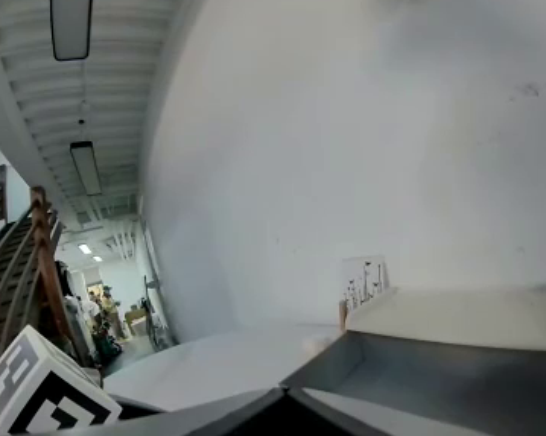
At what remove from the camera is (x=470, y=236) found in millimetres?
253

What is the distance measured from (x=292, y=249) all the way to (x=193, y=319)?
140.1 cm

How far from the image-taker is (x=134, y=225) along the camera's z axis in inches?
139.15

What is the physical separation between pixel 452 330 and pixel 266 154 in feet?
1.818

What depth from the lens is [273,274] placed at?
25.35 inches

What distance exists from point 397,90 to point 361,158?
0.126m

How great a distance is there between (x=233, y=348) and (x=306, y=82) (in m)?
0.605

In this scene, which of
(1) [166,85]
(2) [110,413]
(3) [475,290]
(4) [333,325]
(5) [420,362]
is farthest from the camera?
(1) [166,85]

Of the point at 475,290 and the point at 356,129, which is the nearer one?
the point at 475,290

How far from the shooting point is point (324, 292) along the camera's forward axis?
0.483 meters

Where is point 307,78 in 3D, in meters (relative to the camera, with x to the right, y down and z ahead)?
(0.070, -0.300, 0.471)

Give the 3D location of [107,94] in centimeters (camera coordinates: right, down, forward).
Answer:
(-141.0, -112.8, 173.7)

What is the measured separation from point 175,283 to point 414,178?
2.007 m

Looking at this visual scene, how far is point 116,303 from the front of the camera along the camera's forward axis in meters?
3.182

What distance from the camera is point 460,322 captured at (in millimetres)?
181

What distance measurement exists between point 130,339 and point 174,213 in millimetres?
3137

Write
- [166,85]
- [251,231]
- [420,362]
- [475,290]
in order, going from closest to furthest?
[420,362]
[475,290]
[251,231]
[166,85]

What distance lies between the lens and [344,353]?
24.4 centimetres

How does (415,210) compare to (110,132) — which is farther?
(110,132)

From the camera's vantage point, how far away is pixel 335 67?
0.413 metres

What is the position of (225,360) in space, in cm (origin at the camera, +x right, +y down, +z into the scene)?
(-10.1, 28.8, 40.7)

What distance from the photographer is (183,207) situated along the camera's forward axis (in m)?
1.317
